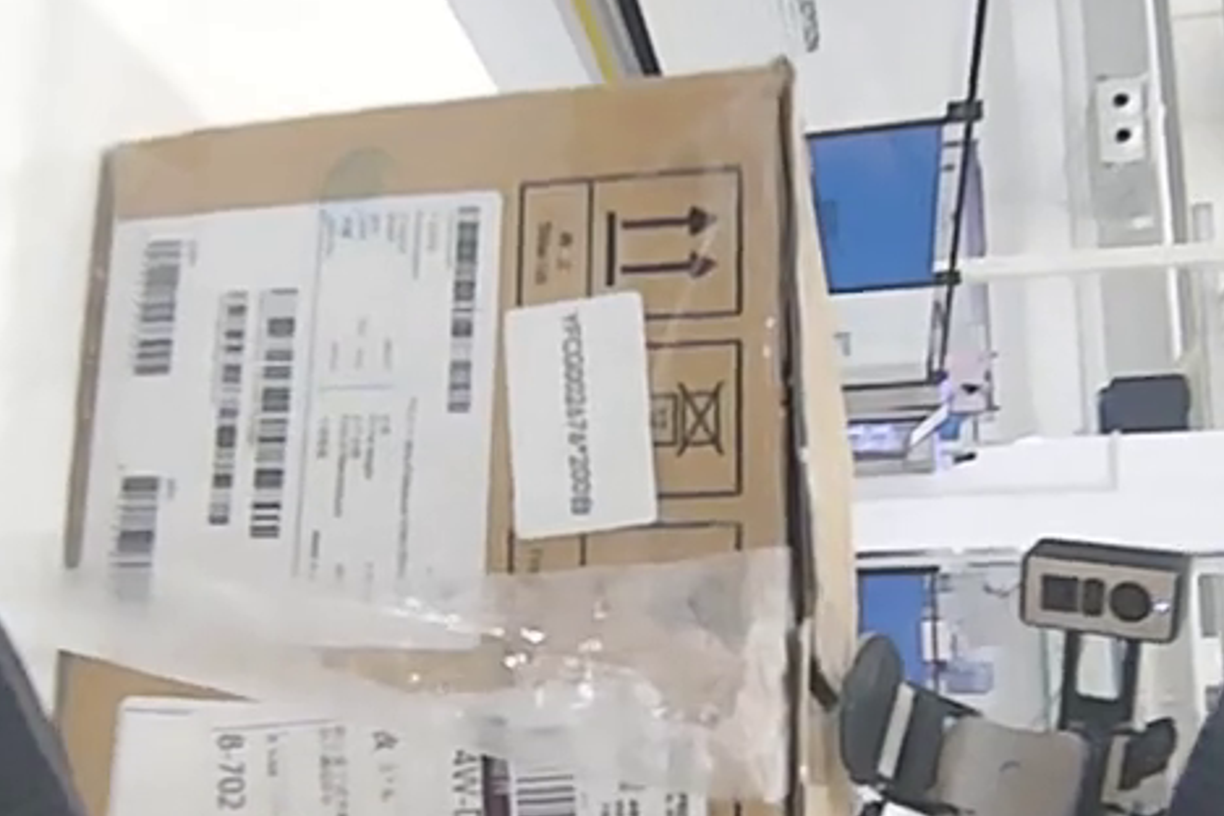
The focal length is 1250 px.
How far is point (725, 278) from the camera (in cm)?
25.9
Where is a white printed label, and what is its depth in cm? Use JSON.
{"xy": [286, 370], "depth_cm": 27.6}
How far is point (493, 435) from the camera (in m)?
0.265
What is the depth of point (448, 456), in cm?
26.6
